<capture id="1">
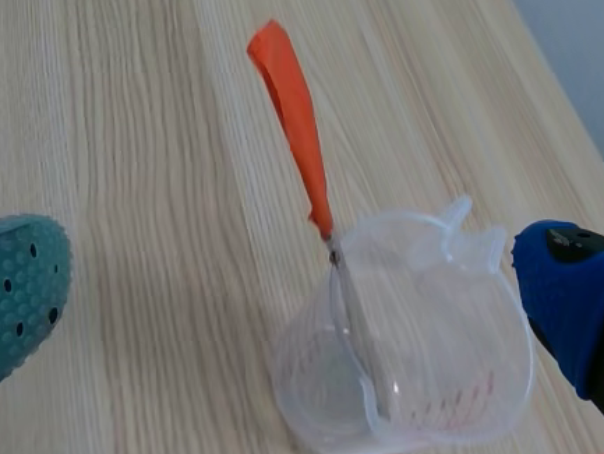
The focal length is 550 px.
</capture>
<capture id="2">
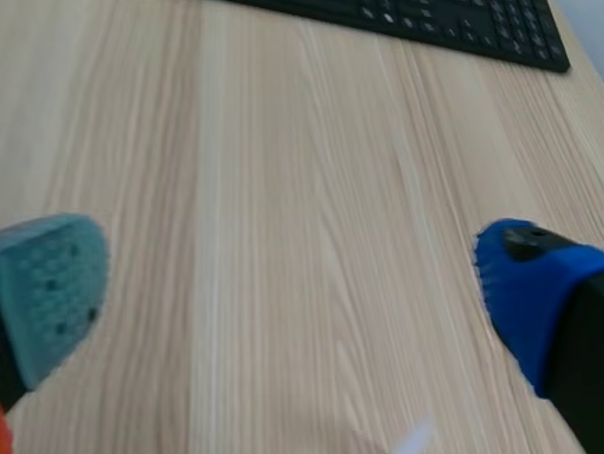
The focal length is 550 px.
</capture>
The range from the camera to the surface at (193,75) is 389 mm.
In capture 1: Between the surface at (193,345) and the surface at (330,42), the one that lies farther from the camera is the surface at (330,42).
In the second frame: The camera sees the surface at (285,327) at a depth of 292 mm.
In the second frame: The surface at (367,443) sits 265 mm from the camera.
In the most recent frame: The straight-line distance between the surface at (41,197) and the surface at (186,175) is 79 mm.
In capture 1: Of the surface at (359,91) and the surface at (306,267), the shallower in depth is the surface at (306,267).
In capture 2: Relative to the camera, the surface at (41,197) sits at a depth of 305 mm.
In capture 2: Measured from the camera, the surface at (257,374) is 273 mm away.
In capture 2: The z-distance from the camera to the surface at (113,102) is 358 mm.
